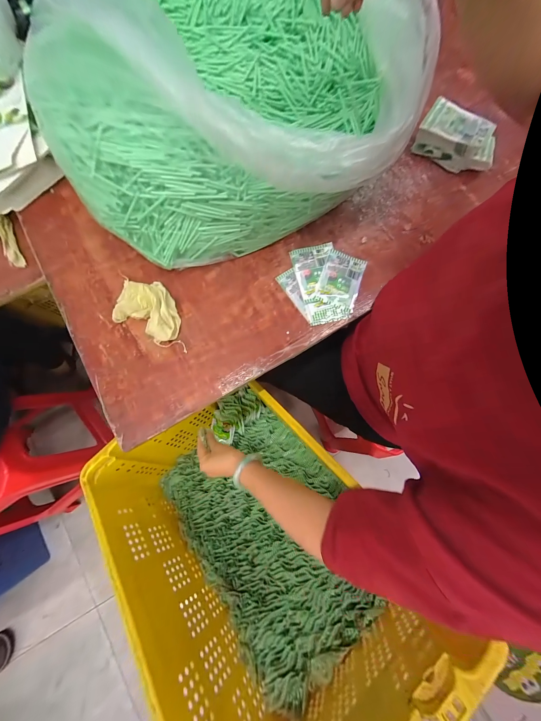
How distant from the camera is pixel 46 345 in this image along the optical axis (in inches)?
36.55

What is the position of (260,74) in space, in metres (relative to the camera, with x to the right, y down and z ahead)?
(-0.015, -0.403, 0.339)

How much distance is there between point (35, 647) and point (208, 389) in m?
1.329

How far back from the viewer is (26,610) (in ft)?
2.920

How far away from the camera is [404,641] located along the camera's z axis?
346mm

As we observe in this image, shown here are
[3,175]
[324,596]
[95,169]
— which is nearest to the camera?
[95,169]

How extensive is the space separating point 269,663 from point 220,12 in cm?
110.5

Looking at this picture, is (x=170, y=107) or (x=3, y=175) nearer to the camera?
(x=170, y=107)

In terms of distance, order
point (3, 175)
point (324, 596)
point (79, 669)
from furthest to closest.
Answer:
point (79, 669) → point (324, 596) → point (3, 175)

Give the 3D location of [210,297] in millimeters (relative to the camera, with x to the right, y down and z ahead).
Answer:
(-101, -105, 404)

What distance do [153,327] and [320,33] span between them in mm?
504

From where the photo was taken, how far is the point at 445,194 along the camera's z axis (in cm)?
44.6

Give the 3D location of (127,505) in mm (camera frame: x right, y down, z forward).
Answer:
(-306, 310, 516)

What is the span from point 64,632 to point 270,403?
123.7cm

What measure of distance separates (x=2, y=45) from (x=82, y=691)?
1.793 metres

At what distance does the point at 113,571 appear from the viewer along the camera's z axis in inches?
15.70

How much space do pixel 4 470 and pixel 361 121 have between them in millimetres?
1010

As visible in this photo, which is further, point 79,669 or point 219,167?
point 79,669

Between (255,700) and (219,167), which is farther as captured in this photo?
(255,700)

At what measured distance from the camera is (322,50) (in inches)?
14.07

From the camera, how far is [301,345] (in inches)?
15.38

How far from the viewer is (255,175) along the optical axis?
302 millimetres

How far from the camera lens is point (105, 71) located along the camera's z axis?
28.7 cm
